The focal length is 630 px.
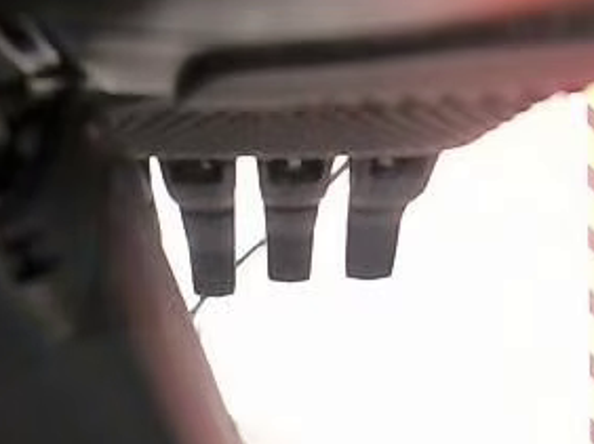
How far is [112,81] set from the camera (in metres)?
0.058

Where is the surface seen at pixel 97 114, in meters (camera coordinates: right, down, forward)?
(-0.019, -0.010, 0.061)

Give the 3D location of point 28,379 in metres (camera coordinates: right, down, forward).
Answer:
(-0.026, 0.015, 0.057)

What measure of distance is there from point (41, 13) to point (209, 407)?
0.152 feet

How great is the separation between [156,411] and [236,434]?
0.069ft

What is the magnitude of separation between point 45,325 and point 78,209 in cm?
1.1

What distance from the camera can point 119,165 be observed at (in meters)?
0.062

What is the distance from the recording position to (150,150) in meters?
0.073

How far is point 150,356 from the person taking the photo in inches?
2.53

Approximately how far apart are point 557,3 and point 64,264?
45 millimetres

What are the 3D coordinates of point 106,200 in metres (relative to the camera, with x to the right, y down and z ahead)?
(-0.018, -0.002, 0.060)

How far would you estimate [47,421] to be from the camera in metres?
0.059

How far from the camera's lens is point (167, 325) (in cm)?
6.7

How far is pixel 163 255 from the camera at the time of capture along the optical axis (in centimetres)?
6.8

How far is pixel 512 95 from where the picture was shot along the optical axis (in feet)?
0.219

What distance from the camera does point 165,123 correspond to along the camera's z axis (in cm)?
6.6
